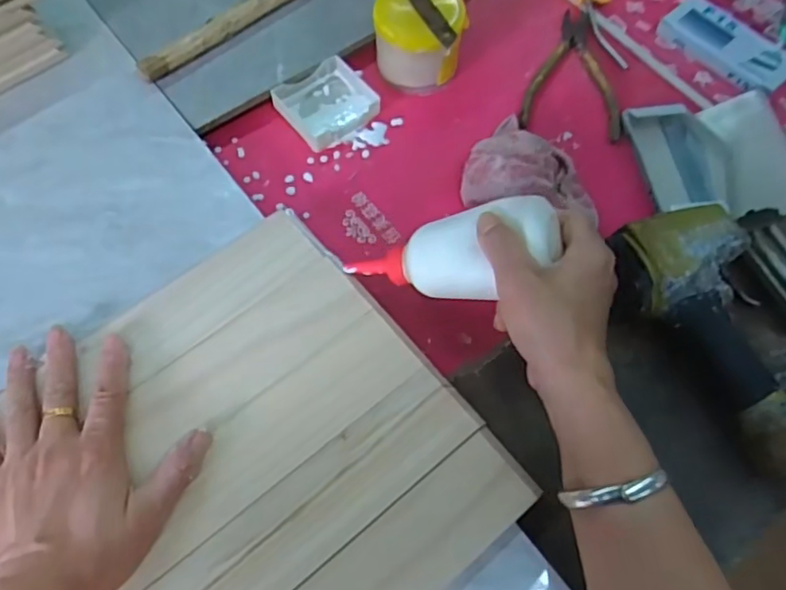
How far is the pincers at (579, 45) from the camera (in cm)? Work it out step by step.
Opposite edges: (567, 10), (617, 141)
True span ≈ 13.1 cm
Span in the image = √((617 − 567)² + (141 − 10)²) = 140 px
Focal length ≈ 610 px
Distance = focal length × true span / span in the image = 610 × 13.1 / 140 = 57.1 cm
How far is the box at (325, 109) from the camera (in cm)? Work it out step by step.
Opposite edges: (284, 83), (339, 143)
True span ≈ 7.5 cm
Span in the image = √((339 − 284)² + (143 − 83)²) = 81 px
Distance = focal length × true span / span in the image = 610 × 7.5 / 81 = 56.5 cm
